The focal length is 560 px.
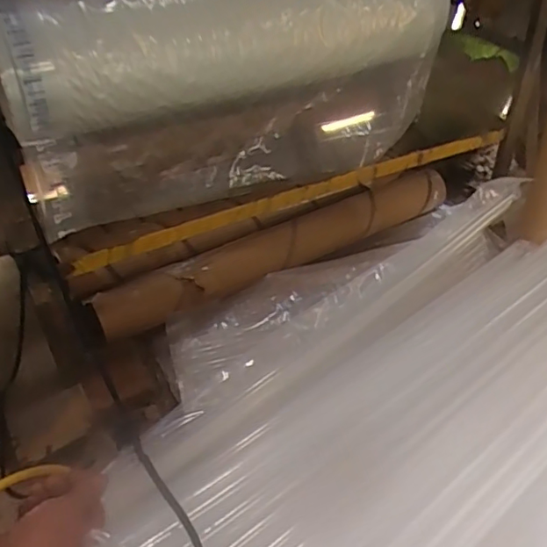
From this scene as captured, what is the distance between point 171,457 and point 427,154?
75.5 cm

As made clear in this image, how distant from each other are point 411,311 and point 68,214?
0.529 m

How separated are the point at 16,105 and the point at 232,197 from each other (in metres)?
0.371

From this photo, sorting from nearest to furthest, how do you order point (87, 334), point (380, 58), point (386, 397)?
point (386, 397), point (87, 334), point (380, 58)

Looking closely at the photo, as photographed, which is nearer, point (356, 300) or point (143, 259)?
point (356, 300)

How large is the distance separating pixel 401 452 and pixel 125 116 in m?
0.615

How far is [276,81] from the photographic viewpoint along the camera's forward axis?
37.33 inches

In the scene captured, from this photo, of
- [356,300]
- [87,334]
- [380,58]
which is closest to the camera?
[356,300]

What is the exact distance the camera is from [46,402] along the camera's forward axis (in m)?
0.871

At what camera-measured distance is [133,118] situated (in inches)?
33.42

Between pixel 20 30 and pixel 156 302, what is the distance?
0.481 meters

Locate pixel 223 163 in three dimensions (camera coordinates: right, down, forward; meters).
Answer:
(-0.086, -0.189, 0.956)

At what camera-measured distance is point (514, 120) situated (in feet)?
4.001

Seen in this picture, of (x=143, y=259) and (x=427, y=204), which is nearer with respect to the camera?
(x=143, y=259)

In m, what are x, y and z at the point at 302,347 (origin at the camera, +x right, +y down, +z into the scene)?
(0.035, 0.088, 0.668)

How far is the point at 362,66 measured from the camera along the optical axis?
1000mm

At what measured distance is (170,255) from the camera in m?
1.021

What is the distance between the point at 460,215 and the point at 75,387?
25.70 inches

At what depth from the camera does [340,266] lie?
1139 millimetres

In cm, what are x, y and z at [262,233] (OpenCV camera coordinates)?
(-2.1, -8.3, 113.2)

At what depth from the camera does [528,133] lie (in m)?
1.251

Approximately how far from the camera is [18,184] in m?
0.665

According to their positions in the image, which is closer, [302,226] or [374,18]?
[374,18]
